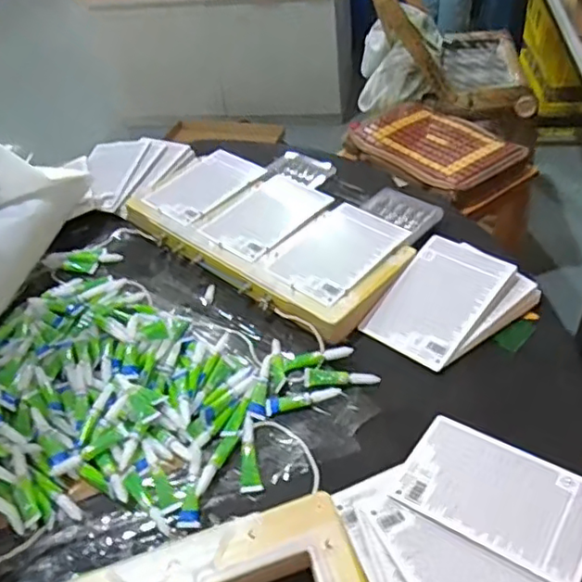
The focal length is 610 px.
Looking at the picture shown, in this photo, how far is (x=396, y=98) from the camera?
4.991 feet

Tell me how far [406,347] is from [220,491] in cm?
25.8

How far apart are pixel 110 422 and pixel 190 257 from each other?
279 mm

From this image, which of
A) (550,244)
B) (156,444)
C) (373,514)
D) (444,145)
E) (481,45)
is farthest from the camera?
(550,244)

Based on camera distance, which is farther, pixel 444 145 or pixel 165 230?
pixel 444 145

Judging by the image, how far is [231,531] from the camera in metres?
0.53

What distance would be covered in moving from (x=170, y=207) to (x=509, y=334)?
0.51 meters

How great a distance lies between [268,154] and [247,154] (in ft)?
0.12

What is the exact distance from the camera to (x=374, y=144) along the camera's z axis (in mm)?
1330

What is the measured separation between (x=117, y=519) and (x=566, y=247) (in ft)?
5.71

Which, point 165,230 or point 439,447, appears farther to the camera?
point 165,230

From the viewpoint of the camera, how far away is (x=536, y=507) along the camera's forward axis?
1.783 ft

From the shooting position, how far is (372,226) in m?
0.82

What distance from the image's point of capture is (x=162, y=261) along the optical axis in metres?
0.87

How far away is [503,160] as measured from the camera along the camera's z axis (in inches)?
48.49

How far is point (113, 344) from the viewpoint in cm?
71.4

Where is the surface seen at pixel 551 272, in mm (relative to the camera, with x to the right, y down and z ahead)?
(807, -59, 1877)

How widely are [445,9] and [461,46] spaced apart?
3.289 feet

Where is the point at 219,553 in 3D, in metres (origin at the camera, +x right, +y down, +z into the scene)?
(-0.061, 0.225, 0.519)

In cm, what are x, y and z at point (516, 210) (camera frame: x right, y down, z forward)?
(50.6, -18.0, 136.0)

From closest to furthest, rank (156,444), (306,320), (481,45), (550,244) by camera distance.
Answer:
1. (156,444)
2. (306,320)
3. (481,45)
4. (550,244)

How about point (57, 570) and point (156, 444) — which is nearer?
point (57, 570)

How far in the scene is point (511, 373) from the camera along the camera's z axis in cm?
67.1
